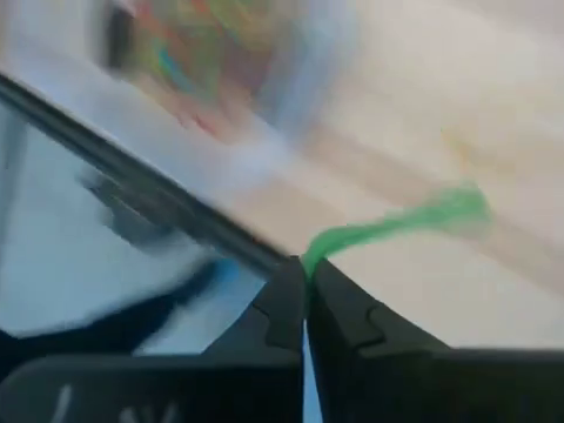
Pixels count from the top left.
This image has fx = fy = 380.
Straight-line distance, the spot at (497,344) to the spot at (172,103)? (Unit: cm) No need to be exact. About 28 cm.
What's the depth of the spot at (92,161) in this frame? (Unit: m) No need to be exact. About 0.33 m.
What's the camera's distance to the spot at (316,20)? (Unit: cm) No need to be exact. About 24 cm.
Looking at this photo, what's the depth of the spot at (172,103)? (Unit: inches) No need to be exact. About 11 in.
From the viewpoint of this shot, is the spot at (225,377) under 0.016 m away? No.
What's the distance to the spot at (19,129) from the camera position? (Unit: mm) About 368 mm.
